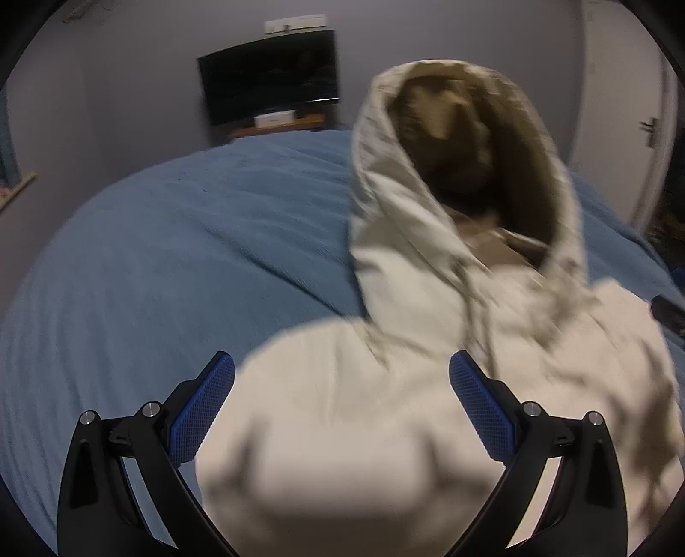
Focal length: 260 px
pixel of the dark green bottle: not in the image
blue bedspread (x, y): <150, 257>
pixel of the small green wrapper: can't see any small green wrapper
